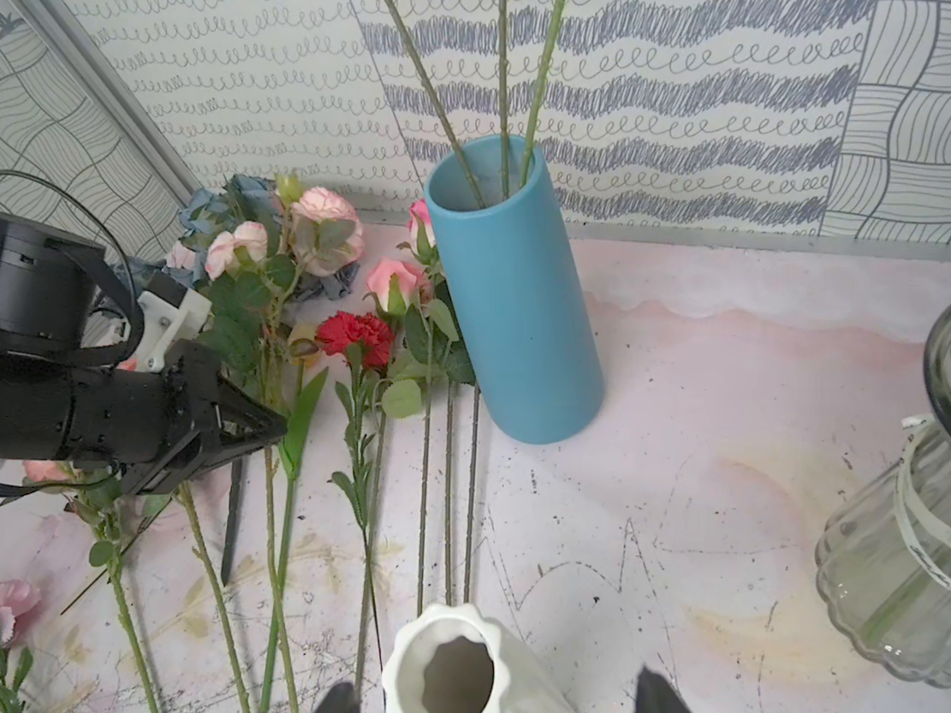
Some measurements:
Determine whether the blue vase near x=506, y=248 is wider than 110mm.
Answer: no
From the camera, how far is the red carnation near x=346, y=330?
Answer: The camera is 50.9cm from the red carnation near x=346, y=330.
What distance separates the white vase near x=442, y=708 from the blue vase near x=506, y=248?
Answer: Straight line: 21.5cm.
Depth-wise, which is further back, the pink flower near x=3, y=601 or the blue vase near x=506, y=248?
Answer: the pink flower
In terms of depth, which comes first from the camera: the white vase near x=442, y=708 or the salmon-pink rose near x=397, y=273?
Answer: The white vase sits closer.
